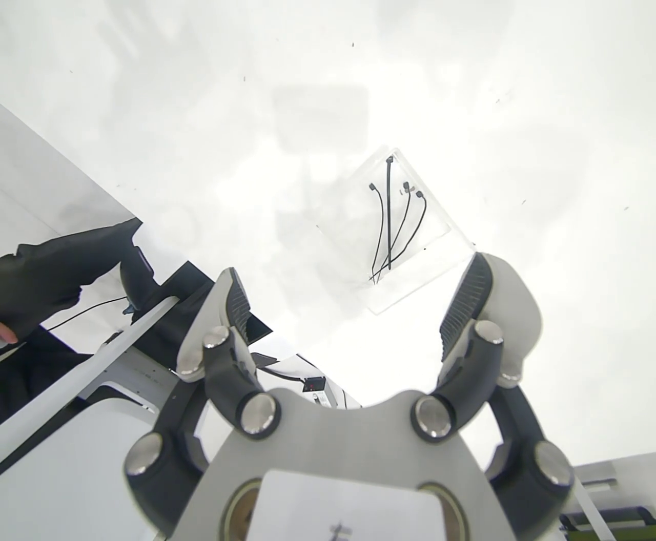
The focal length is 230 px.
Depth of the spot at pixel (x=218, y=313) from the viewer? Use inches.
3.6 inches.

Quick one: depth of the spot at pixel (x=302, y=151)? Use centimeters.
17.3 centimeters.

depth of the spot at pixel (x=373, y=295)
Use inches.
9.1 inches.

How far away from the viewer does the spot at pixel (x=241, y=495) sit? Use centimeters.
4.6 centimeters.

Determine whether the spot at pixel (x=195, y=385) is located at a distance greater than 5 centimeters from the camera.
Yes.

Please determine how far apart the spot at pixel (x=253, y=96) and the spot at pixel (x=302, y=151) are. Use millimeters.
47 millimeters.

